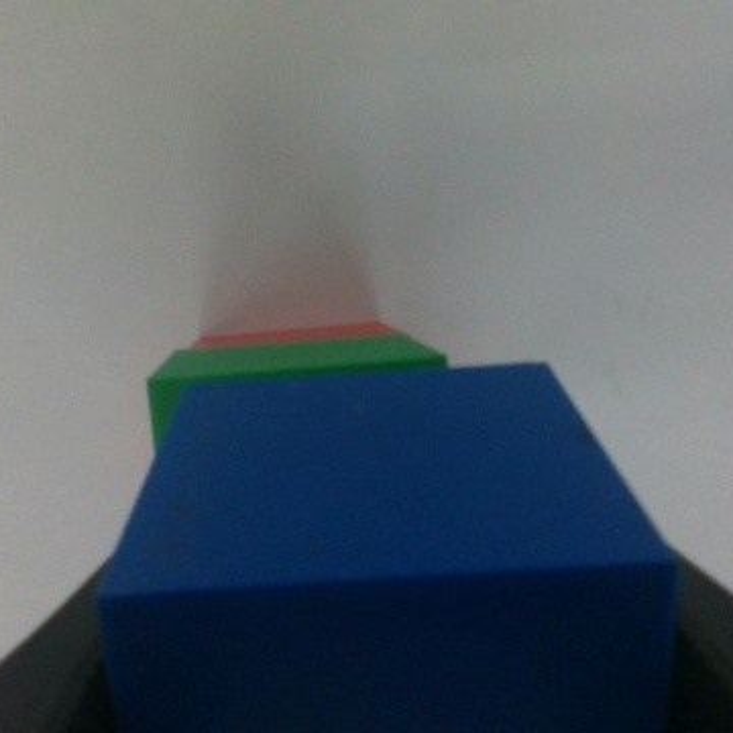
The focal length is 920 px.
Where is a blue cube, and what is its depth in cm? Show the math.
Location: (393, 567)
Opposite edges: (119, 548), (666, 548)
Size in pixels = 666 − 119 = 547 px
Actual size ≈ 5.3 cm
Depth = focal length × actual size ÷ size in pixels = 920 × 5.3 ÷ 547 = 8.9 cm
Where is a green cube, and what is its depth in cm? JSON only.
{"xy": [385, 353], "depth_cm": 19.8}
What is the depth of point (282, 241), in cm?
25.2
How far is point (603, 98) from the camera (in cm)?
25.4
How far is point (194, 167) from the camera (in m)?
0.249
